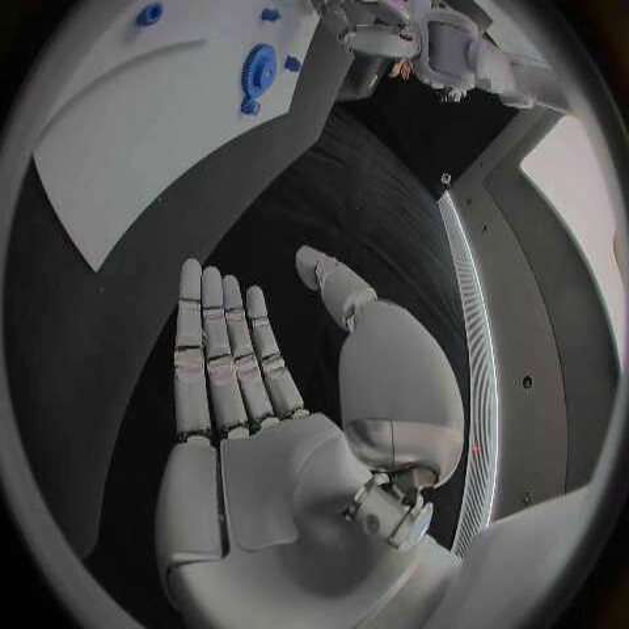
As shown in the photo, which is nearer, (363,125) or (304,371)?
(304,371)

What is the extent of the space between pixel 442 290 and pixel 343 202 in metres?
1.019

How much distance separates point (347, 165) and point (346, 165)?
2.4cm

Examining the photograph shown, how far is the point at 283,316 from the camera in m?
0.666

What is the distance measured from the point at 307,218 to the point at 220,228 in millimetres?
640

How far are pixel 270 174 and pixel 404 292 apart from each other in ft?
3.069

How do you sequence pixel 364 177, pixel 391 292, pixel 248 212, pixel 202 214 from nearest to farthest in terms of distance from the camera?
pixel 202 214
pixel 248 212
pixel 391 292
pixel 364 177

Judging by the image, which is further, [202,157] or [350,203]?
[350,203]

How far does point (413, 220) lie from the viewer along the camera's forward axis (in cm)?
140.8

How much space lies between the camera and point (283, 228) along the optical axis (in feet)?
2.602

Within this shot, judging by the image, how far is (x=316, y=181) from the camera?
3.268 feet

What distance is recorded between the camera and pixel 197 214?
211 millimetres

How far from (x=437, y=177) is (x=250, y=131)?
312.3cm

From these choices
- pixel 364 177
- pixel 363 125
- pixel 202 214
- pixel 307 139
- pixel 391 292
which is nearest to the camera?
pixel 202 214

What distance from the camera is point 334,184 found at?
3.491 feet

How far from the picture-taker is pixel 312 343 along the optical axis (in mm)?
676

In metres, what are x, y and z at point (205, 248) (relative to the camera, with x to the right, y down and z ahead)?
(-0.196, -0.097, 0.284)

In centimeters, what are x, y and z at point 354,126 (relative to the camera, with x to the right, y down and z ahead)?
(53.9, -184.5, 166.9)

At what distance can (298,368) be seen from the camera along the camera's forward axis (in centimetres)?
62.4

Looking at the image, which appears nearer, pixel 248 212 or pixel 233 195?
pixel 233 195

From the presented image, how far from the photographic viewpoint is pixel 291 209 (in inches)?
33.33

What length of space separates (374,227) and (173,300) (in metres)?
1.153

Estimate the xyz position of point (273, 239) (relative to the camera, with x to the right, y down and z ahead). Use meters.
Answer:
(-0.167, -0.266, 0.753)
